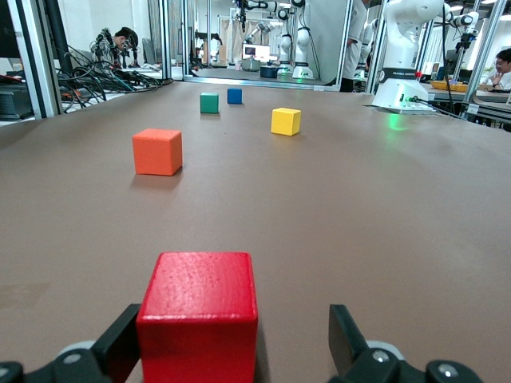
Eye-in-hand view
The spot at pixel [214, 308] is 4.5 cm above the table.
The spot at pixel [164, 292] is 4.6 cm above the table.
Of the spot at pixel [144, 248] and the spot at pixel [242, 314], the spot at pixel [144, 248] is lower.
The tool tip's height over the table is 2.0 cm.
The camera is 14.3 cm above the table.
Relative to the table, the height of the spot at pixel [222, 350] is 2.8 cm.
